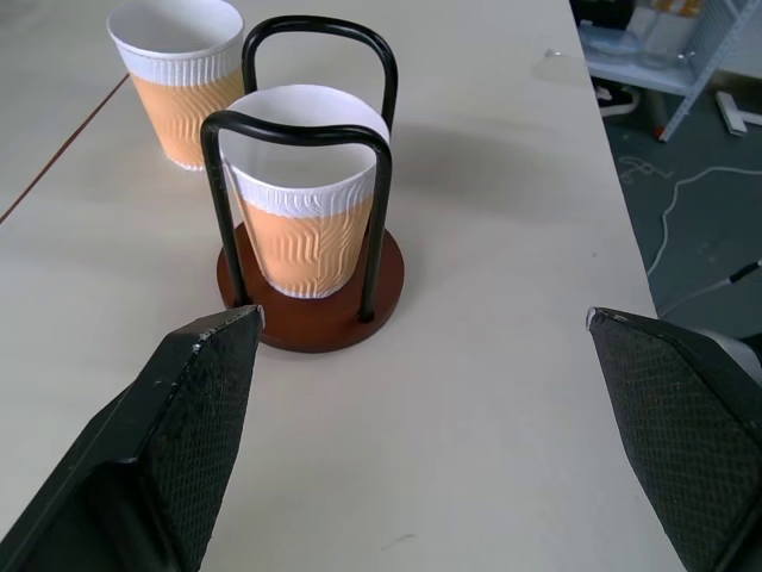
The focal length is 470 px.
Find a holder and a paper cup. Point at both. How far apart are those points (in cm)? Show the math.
Holder: at (326, 324), depth ≈ 24.5 cm
Paper cup: at (203, 64), depth ≈ 24.9 cm
Offset in the image plane ≈ 15.4 cm
Depth offset = 24.9 − 24.5 = 0.4 cm
Distance = √(offset in the image plane² + depth offset²) = √(15.4² + 0.4²) = 15.4 cm
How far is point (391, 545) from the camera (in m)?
0.195
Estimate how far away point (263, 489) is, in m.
0.199
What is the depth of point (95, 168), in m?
0.301
